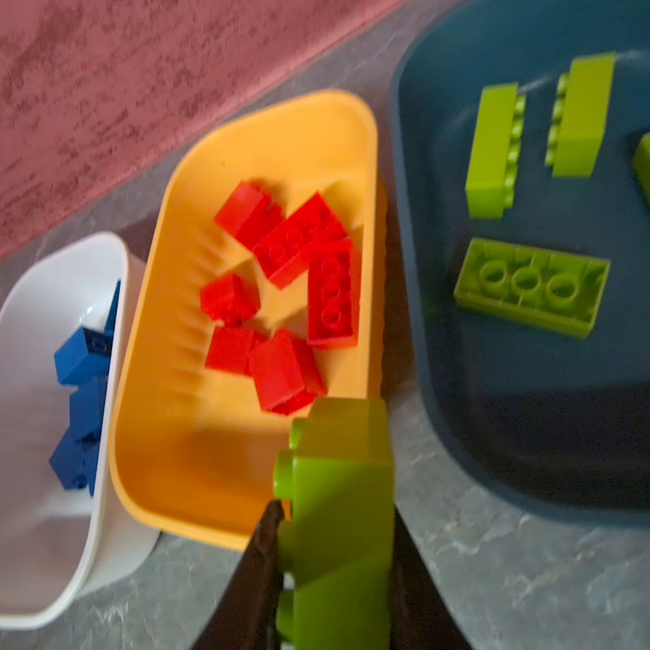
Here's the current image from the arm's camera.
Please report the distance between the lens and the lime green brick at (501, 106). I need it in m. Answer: 0.210 metres
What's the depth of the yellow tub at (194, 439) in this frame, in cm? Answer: 26.4 centimetres
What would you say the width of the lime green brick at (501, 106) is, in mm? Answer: 25 millimetres
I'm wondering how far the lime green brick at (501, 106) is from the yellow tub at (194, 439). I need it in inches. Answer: 11.1 inches
